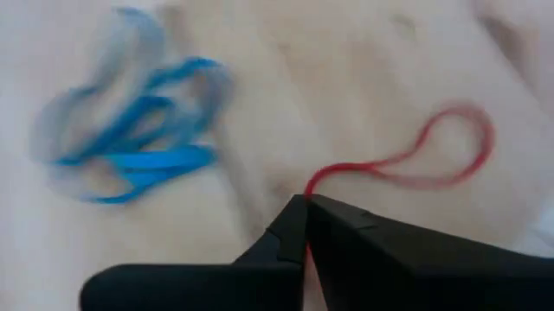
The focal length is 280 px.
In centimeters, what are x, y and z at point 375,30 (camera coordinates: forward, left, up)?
(12.7, -4.4, 5.8)

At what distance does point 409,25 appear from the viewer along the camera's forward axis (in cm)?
12.7

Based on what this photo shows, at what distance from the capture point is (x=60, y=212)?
0.122 m

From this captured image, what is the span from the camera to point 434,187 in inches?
4.43

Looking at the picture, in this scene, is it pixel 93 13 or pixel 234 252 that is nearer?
pixel 234 252

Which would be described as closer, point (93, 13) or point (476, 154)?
point (476, 154)

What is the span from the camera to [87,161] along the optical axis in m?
0.125

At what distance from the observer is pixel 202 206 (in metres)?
0.118

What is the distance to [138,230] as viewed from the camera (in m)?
0.118

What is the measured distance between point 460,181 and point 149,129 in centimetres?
13.4

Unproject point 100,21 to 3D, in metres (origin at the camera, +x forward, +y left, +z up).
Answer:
(0.139, 0.089, 0.069)

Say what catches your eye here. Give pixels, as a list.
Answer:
- red rubber band [441,151]

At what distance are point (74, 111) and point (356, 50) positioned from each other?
0.134 metres

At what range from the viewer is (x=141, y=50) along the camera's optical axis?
0.441ft

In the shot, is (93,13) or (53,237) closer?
(53,237)

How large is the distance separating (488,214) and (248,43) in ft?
0.410

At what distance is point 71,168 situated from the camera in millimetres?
125

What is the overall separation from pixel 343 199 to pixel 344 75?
55 millimetres
